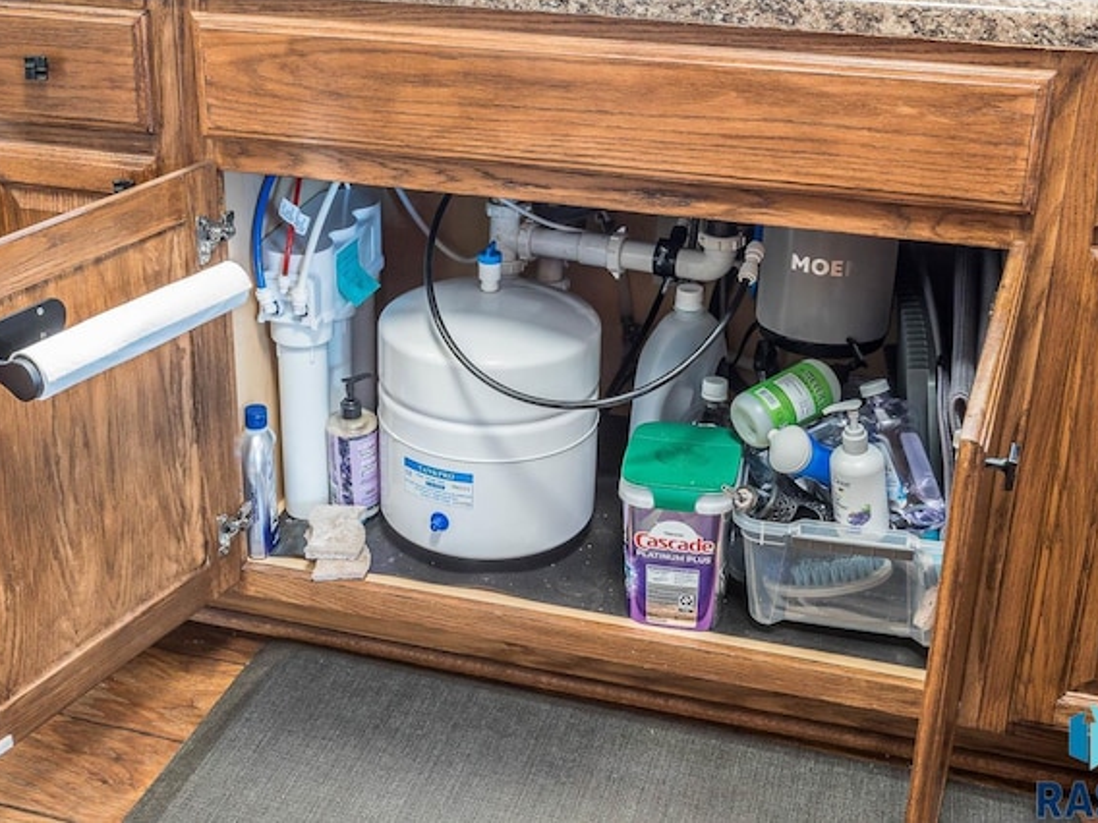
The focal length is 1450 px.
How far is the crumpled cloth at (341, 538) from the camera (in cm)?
166.8
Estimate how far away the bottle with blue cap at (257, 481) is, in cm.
166.3
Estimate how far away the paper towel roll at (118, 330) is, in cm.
124.5
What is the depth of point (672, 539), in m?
1.556
